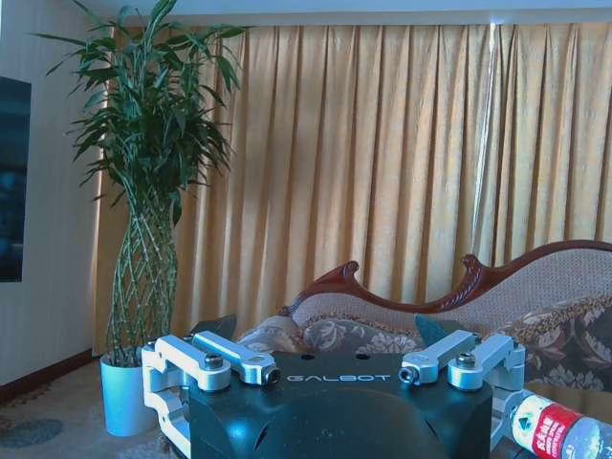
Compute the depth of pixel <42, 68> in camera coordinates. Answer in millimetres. About 2061 millimetres.
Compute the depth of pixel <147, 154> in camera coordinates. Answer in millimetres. It's about 1749 millimetres away.
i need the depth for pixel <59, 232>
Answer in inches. Roughly 91 inches.
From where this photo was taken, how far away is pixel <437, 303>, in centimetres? Maybe 180 centimetres.
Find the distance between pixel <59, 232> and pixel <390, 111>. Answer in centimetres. Roughly 218 centimetres in a straight line.
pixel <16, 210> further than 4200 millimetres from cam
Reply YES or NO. NO.
